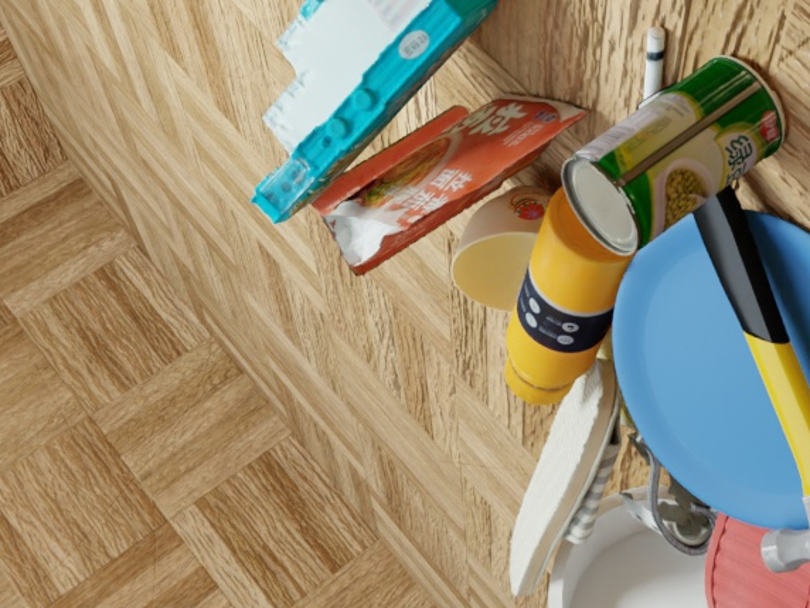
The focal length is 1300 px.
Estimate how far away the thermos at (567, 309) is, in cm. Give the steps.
Opposite edges: (570, 197), (509, 388)
True span across the view ~ 15.5 cm
Apparent span = sqrt((570 - 509)**2 + (388 - 197)**2) = 201 px
Depth = focal length * true span / apparent span = 1300 * 15.5 / 201 = 100.2 cm
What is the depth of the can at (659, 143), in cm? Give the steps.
Opposite edges: (578, 219), (770, 87)
True span across the view ~ 13.5 cm
Apparent span = sqrt((770 - 578)**2 + (219 - 87)**2) = 233 px
Depth = focal length * true span / apparent span = 1300 * 13.5 / 233 = 75.3 cm
